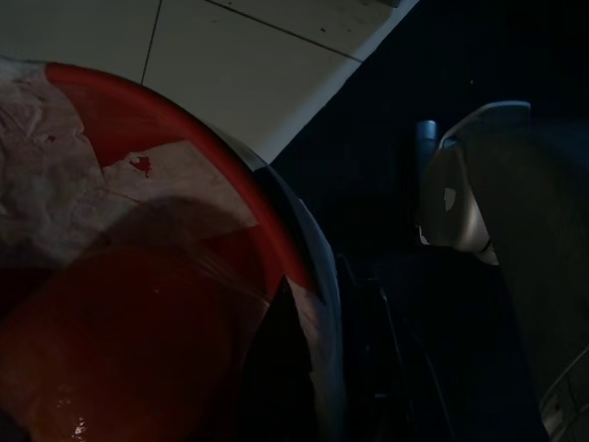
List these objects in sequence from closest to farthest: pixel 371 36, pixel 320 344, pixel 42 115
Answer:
pixel 320 344 → pixel 42 115 → pixel 371 36

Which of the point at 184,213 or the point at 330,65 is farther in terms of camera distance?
the point at 330,65

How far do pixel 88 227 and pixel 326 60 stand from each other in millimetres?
483

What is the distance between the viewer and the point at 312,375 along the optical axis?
0.067 m

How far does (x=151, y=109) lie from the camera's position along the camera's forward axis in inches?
3.17

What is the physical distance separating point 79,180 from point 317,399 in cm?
11.3

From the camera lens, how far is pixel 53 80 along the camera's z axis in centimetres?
8.8

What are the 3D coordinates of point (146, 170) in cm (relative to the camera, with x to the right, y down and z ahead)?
(-4.8, -1.6, 12.9)

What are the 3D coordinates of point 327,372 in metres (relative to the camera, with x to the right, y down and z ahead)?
(0.006, 0.026, 0.067)

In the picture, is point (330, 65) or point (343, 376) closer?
point (343, 376)

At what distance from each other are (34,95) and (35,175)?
43 mm

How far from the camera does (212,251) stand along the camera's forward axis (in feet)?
0.442

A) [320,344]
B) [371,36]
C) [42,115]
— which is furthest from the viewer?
[371,36]

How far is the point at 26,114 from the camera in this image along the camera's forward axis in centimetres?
10.5

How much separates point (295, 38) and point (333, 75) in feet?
0.237

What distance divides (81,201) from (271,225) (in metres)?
0.100

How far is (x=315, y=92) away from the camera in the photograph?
564 mm

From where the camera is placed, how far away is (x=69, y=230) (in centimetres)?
14.9

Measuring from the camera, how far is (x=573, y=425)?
117 mm

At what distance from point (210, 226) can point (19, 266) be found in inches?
3.27

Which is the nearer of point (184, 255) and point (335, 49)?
point (184, 255)

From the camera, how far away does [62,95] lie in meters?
0.095

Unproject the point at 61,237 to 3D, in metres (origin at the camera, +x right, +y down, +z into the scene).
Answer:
(-0.089, 0.006, 0.151)
